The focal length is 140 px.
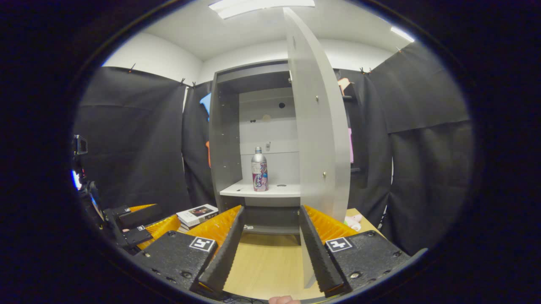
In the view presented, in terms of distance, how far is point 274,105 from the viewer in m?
0.743

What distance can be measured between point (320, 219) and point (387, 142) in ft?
3.604

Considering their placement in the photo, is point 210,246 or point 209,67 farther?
point 209,67

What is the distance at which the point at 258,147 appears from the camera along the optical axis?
0.542 metres

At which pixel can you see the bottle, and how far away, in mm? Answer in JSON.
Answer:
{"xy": [259, 169], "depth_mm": 530}

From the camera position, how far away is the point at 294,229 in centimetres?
51.4

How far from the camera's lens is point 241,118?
30.57 inches

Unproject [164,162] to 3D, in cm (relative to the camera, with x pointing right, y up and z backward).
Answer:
(-87.9, -6.6, -85.3)

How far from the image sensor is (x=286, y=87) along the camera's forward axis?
2.360 ft

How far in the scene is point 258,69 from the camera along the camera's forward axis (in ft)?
1.633

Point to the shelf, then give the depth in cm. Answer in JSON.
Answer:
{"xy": [262, 191], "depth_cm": 54.7}

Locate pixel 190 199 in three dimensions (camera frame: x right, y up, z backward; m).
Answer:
(-0.780, -0.485, -1.077)

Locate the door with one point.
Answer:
(317, 126)

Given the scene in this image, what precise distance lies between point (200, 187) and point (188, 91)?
1069 mm

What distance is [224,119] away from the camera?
2.010 ft

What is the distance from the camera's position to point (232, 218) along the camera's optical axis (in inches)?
4.71

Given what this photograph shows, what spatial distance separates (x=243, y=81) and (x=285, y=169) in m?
0.577

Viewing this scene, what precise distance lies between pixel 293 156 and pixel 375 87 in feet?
3.410

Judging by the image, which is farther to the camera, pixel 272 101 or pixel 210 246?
pixel 272 101
